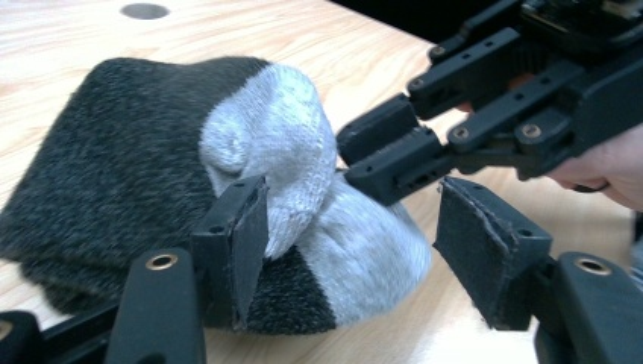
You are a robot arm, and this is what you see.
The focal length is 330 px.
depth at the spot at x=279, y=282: 15.0 cm
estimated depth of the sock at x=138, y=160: 17.8 cm
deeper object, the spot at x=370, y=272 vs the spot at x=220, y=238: the spot at x=370, y=272
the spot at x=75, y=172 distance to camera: 18.0 cm
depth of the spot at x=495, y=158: 15.8 cm
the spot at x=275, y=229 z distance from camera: 14.4 cm
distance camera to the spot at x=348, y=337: 20.0 cm
